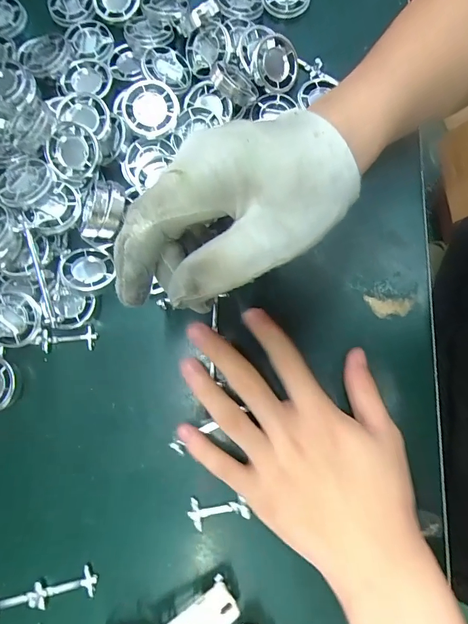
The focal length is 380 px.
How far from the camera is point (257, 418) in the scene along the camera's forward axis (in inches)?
9.20

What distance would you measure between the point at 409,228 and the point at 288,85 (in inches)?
5.79

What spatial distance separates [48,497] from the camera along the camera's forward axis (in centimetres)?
25.8

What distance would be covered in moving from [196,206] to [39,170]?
16.0 centimetres

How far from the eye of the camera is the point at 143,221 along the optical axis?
6.52 inches

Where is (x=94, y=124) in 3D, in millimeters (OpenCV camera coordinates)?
(-103, -139, 280)

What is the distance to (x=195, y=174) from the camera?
0.162m

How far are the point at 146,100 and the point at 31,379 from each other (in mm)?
215

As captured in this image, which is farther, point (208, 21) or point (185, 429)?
point (208, 21)

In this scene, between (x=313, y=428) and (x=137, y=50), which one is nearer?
(x=313, y=428)

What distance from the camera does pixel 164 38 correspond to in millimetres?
304

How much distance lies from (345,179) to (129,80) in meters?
0.214

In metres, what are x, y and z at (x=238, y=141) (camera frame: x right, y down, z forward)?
(0.002, -0.074, 0.165)

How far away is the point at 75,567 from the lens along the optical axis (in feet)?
0.816

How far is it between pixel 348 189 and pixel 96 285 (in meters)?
0.172

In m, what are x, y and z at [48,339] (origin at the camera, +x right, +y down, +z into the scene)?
(-0.133, 0.020, 0.272)

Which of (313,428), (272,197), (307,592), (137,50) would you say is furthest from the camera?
(137,50)

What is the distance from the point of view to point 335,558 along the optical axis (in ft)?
0.676

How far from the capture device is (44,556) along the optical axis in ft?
0.825

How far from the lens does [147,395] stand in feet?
0.881

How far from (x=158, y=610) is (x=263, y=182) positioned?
278 millimetres

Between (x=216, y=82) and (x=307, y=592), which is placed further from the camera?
(x=216, y=82)

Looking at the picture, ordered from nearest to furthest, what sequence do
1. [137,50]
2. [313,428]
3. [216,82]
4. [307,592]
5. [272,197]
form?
[272,197], [313,428], [307,592], [216,82], [137,50]
